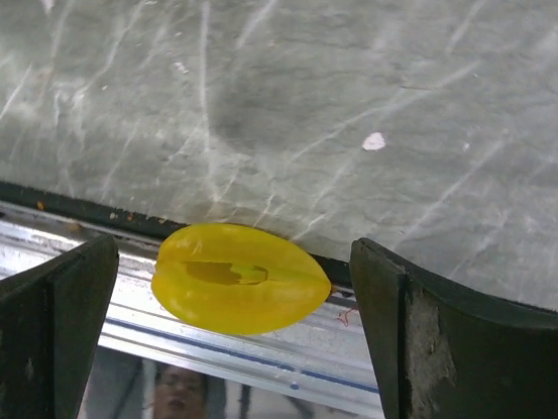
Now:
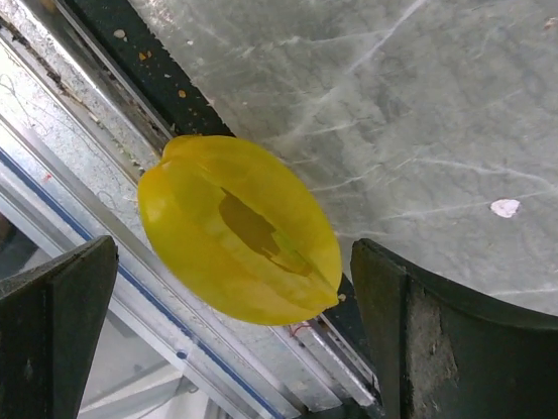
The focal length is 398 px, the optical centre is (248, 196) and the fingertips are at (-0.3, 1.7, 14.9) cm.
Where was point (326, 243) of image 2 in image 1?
[284, 249]
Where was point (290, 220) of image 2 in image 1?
[242, 252]
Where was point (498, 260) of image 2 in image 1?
[415, 174]
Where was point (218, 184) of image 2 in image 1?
[178, 261]
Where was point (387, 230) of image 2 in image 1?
[323, 211]
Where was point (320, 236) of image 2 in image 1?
[275, 248]
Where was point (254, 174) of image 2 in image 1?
[202, 241]
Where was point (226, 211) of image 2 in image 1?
[195, 273]
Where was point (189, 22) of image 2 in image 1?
[124, 190]
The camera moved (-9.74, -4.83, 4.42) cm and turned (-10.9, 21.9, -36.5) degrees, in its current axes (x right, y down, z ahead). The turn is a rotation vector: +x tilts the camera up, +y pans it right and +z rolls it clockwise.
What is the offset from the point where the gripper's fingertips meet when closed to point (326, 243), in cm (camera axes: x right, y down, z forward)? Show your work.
Match in image 1: (284, 249)
Lens distortion: small
With the camera's turn undone = (284, 249) rotated by (10.9, -21.9, 36.5) degrees = (122, 140)
Parallax in x = 122 − 326 = -204 px
Pixels from centre = 122 − 248 = -126 px
Depth = (focal length × move right − pixels from centre × move ahead) / parallax = (398 × (-9.74) − (-126) × 4.42) / (-204) = (-3876.52 − (-556.92)) / (-204) = -3319.6 / (-204) = 16.3 cm
Right of the camera = (x − centre x) × depth / focal length = (326 − 248) × 16.3 / 398 = 3.2 cm
Down from the camera = (y − centre y) × depth / focal length = (243 − 196) × 16.3 / 398 = 1.9 cm
From the fingertips = (right, down, depth) − fingertips = (3.2, 1.9, 16.3) − (-0.3, 1.7, 14.9) = (3.5, 0.2, 1.4) cm
Between the fingers? maybe
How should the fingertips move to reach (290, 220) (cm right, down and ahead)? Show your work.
Match in image 1: (242, 252)
Lens distortion: small
With the camera's turn undone = (242, 252) rotated by (10.9, -21.9, 36.5) degrees = (80, 115)
Parallax in x = 80 − 290 = -210 px
Pixels from centre = 80 − 248 = -168 px
Depth = (focal length × move right − pixels from centre × move ahead) / parallax = (398 × (-9.74) − (-168) × 4.42) / (-210) = (-3876.52 − (-742.56)) / (-210) = -3133.96 / (-210) = 14.9 cm
Right of the camera = (x − centre x) × depth / focal length = (290 − 248) × 14.9 / 398 = 1.6 cm
Down from the camera = (y − centre y) × depth / focal length = (220 − 196) × 14.9 / 398 = 0.9 cm
From the fingertips = (right, down, depth) − fingertips = (1.6, 0.9, 14.9) − (-0.3, 1.7, 14.9) = (1.9, -0.8, 0.0) cm
Between the fingers? maybe
